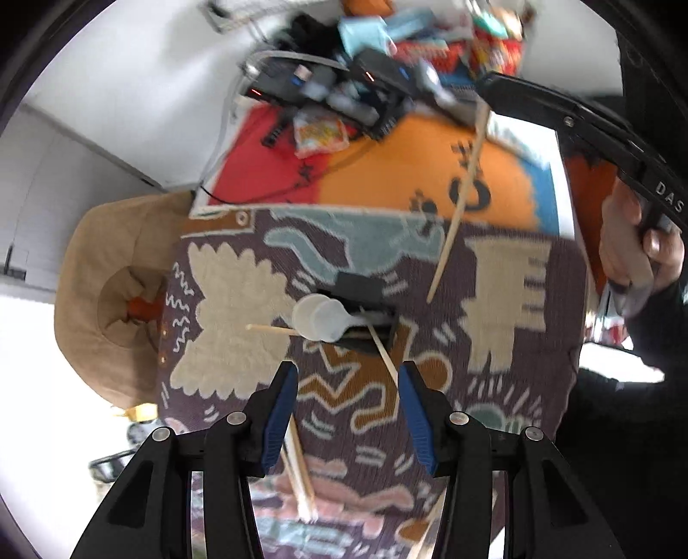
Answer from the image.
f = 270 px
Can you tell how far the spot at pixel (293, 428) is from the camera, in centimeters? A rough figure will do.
around 33 centimeters
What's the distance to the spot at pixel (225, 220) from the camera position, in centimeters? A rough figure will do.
around 39 centimeters
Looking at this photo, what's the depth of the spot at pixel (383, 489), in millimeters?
around 296 millimeters
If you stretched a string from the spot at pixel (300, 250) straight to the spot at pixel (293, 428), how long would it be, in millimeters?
around 246 millimeters
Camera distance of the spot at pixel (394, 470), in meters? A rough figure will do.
around 0.30 meters
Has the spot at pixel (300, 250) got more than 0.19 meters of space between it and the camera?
yes
